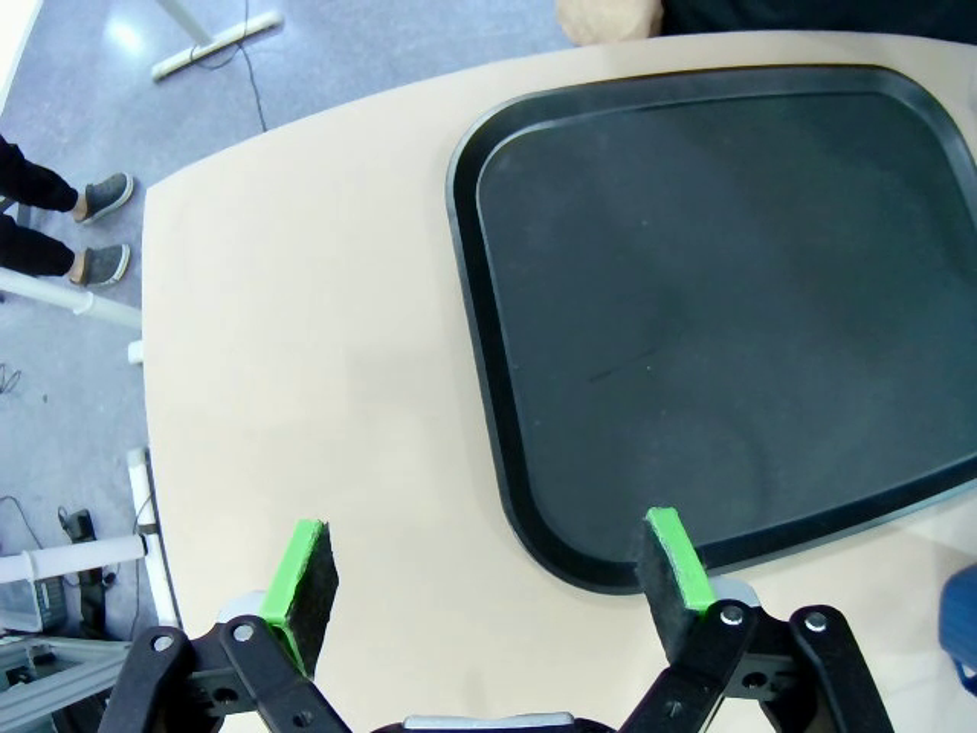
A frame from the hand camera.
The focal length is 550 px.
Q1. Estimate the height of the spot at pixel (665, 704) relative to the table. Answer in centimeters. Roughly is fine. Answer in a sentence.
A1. The spot at pixel (665, 704) is 19 cm above the table.

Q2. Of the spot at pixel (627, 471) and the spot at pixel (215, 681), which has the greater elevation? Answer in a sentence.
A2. The one that's higher is the spot at pixel (215, 681).

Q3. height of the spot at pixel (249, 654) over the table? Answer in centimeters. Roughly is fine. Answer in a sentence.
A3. Relative to the table, the height of the spot at pixel (249, 654) is 19 cm.

